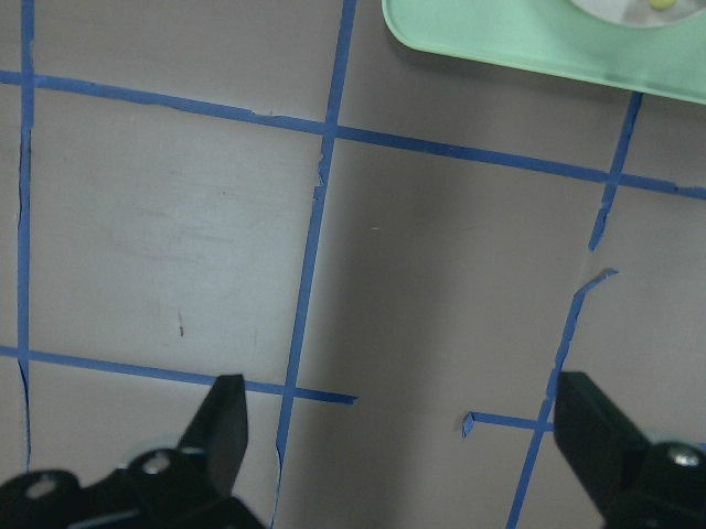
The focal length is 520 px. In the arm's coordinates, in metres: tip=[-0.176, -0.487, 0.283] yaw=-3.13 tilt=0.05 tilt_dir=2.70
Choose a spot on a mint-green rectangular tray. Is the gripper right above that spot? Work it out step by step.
Mint-green rectangular tray: at (537, 35)
Spot straight below the gripper: (368, 233)
Gap right in the image ≈ 0.131 m
Gap up in the image ≈ 0.151 m
Image right, in the arm's axes = (cos(yaw), sin(yaw)) = (cos(-3.13), sin(-3.13)) = (-1.000, -0.012)
Image up, in the arm's axes = (-sin(yaw), cos(yaw)) = (0.012, -1.000)
Move = gap right × image right + gap up × image up = 0.131 × (-1.000, -0.012) + 0.151 × (0.012, -1.000) = (-0.129, -0.153) m
New position = tip + move = (-0.176, -0.487) + (-0.129, -0.153) = (-0.305, -0.640) m
Length of the move = √((-0.129)² + (-0.153)²) = 0.200 m
Lined up (within 0.02 m)? 0.200 ≥ 0.02, so no
